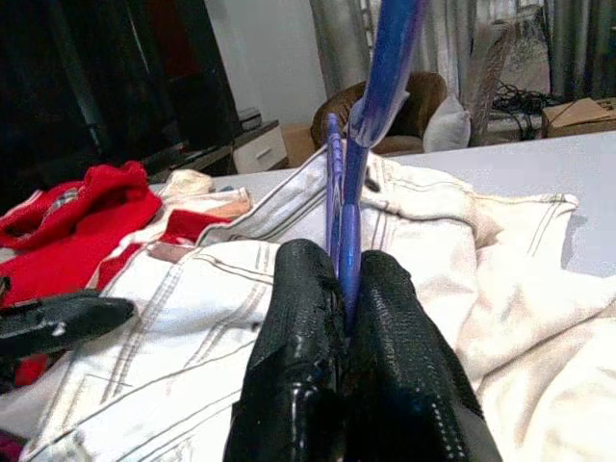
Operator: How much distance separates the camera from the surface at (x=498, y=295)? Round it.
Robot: Somewhere near 25 centimetres.
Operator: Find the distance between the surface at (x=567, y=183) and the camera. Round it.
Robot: I'd estimate 48 centimetres.
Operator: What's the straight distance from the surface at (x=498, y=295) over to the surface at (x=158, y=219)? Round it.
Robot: About 47 centimetres apart.
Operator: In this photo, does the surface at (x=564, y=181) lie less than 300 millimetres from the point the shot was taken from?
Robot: No
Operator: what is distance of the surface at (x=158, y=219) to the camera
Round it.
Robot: 57 centimetres from the camera.
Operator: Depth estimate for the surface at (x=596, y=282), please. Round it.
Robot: Maybe 28 centimetres.
